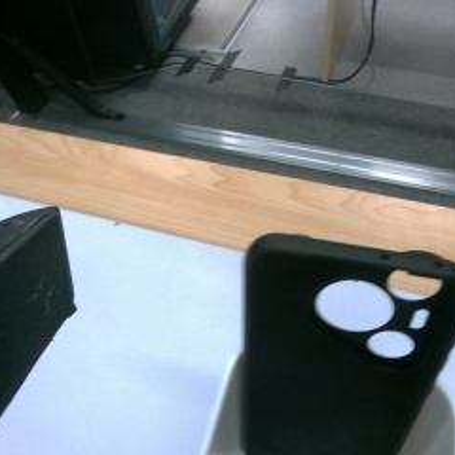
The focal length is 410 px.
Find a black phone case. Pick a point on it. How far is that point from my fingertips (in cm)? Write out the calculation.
Where the fingertips would meet: at (276, 251), depth ≈ 11.2 cm
Black phone case: at (336, 363), depth ≈ 16.9 cm
Ahead = object depth - fingertip depth = 16.9 - 11.2 = 5.7 cm
Right of the fingertips ≈ 2.9 cm
Down from the fingertips ≈ 4.9 cm
Straight-line distance = √(ahead² + right² + down²) = √(5.7² + 2.9² + 4.9²) = 8.1 cm
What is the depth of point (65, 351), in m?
0.291
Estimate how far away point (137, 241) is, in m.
0.340
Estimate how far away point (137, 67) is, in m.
1.493
